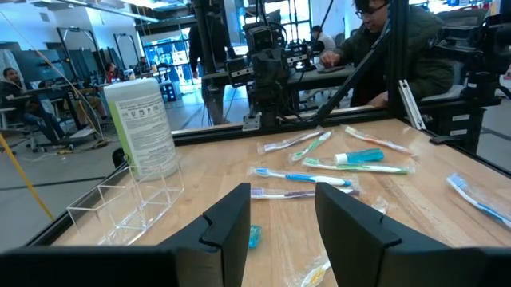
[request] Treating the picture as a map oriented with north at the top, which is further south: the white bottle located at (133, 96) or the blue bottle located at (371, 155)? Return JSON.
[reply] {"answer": "the blue bottle"}
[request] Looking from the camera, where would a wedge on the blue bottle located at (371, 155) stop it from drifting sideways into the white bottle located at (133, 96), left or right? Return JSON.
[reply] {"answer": "left"}
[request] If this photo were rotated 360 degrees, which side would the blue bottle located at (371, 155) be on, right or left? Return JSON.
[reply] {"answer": "right"}
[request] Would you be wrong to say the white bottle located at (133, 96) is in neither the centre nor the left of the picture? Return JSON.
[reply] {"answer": "yes"}
